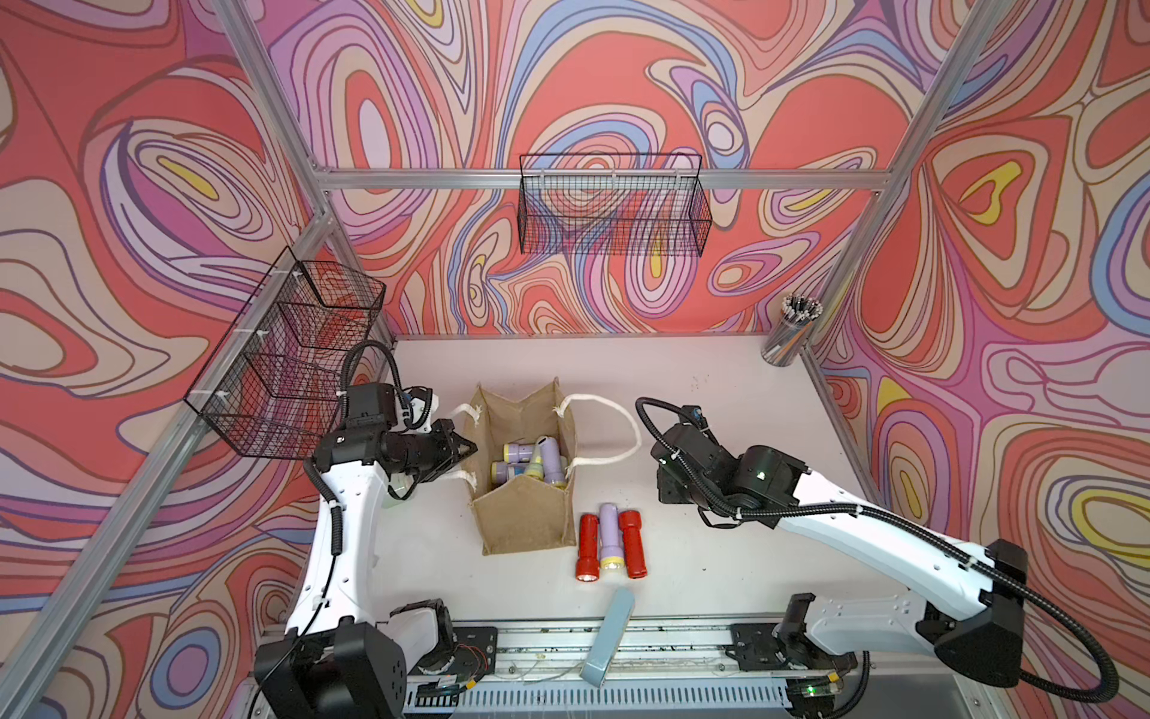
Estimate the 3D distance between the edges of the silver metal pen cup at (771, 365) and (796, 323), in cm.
12.8
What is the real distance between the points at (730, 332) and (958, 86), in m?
0.660
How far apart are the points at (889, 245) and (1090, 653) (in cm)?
82.5
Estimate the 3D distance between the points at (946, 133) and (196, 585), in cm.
144.5
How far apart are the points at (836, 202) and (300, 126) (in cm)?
111.1
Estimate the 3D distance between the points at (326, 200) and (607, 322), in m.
0.723
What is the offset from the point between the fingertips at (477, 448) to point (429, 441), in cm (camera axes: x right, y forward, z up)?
-5.1, -9.8, 2.6
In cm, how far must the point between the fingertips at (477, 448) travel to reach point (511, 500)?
11.6
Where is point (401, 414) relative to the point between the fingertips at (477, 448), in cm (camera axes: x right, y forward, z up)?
-10.4, -7.1, 6.5
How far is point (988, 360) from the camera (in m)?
0.709
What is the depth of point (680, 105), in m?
0.837
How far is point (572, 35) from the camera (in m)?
0.750
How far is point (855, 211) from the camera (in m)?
0.979
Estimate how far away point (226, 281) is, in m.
0.703
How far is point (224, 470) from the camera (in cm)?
70.1
